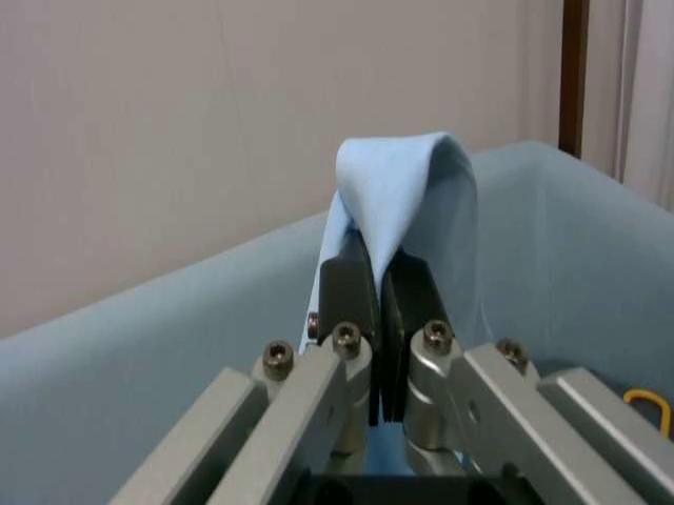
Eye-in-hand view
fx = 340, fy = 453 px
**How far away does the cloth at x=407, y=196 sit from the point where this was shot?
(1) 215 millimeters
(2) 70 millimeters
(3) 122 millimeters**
(3) 122 millimeters

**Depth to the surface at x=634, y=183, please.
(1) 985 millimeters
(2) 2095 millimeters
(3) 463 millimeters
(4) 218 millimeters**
(1) 985 millimeters

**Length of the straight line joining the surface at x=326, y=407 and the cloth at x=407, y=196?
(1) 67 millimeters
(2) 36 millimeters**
(1) 67 millimeters

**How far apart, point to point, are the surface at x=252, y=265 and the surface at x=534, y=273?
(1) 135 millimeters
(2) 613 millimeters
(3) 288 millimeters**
(2) 613 millimeters

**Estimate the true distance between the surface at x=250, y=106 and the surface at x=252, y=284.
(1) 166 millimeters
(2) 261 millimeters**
(2) 261 millimeters

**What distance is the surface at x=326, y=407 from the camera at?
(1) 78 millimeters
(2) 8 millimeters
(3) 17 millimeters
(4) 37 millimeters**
(1) 78 millimeters

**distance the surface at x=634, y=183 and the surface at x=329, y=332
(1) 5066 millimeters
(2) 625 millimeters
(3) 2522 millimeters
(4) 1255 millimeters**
(4) 1255 millimeters

